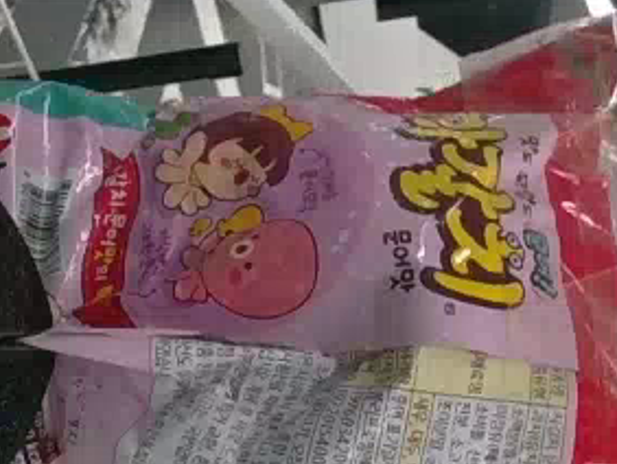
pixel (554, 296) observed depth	7.0 in.
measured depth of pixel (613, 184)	7.7 in.
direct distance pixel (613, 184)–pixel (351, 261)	2.6 in.
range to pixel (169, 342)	6.7 in.
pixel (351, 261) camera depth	6.9 in.
